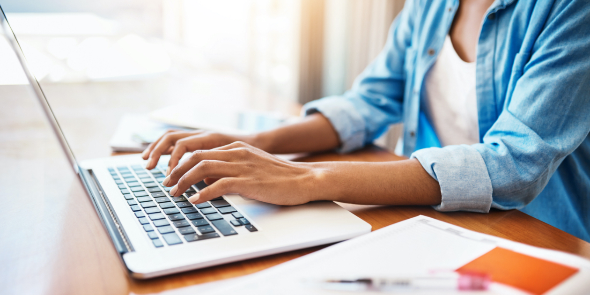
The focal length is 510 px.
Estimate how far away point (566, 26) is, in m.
0.658
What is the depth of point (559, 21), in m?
0.669
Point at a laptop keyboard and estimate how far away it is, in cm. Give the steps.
Pixel: (174, 209)
Endpoints: (109, 171), (256, 230)
Apparent size = √((256 − 109)² + (230 − 171)²) = 158 px
Real size ≈ 17.9 cm
Distance from the camera = focal length × real size ÷ apparent size = 510 × 17.9 ÷ 158 = 57.8 cm
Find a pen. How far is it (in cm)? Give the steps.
Pixel: (412, 283)
Endpoints: (321, 284), (490, 279)
Apparent size = √((490 − 321)² + (284 − 279)²) = 169 px
Real size ≈ 14.1 cm
Distance from the camera = focal length × real size ÷ apparent size = 510 × 14.1 ÷ 169 = 42.6 cm
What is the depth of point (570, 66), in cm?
64.8
